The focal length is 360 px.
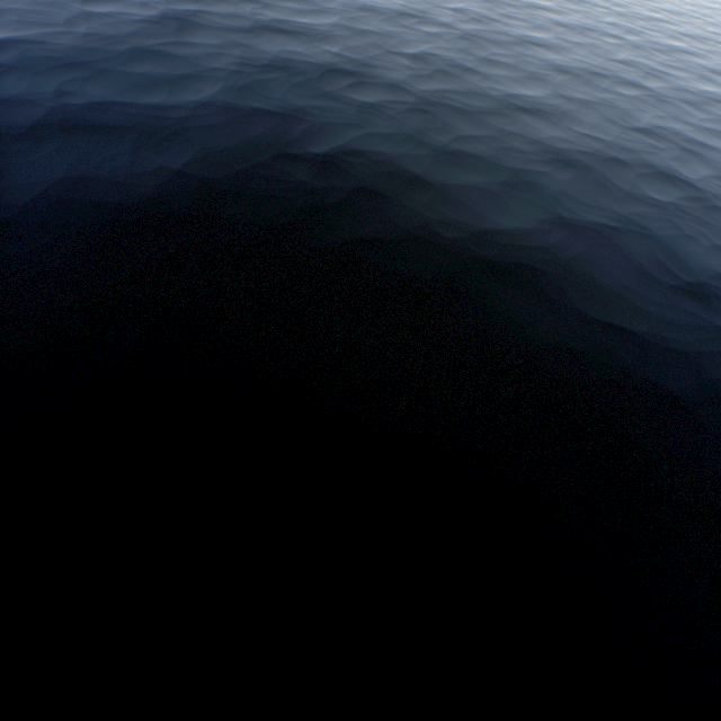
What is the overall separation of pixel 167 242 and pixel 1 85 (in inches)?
574

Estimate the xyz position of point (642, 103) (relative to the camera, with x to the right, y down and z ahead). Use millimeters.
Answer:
(26004, -23720, 33219)

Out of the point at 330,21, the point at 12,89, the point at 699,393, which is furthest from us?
the point at 330,21

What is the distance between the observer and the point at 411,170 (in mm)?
19547

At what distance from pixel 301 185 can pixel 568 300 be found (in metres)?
13.2

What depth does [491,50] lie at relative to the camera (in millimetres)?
35094

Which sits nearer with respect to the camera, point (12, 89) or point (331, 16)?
point (12, 89)

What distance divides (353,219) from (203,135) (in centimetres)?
926

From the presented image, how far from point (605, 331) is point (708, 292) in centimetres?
773

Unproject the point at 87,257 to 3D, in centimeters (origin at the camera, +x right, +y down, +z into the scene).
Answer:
(-955, -360, 1260)

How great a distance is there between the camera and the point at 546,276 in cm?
1620

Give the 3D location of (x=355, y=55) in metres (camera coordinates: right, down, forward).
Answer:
(-0.39, -23.73, 28.08)

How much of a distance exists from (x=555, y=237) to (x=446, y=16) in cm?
3815

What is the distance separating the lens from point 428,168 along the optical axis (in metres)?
20.0

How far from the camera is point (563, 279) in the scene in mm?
16266

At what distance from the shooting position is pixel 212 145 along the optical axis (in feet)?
58.4

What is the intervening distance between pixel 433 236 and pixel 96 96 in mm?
18879

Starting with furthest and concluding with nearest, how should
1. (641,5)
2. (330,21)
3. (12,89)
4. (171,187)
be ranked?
1. (641,5)
2. (330,21)
3. (12,89)
4. (171,187)

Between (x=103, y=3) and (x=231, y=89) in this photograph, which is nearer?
(x=231, y=89)

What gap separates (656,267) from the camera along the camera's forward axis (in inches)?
711

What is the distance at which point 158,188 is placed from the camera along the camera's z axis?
1527 centimetres

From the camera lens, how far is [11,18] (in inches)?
872

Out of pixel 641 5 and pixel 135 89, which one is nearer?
pixel 135 89
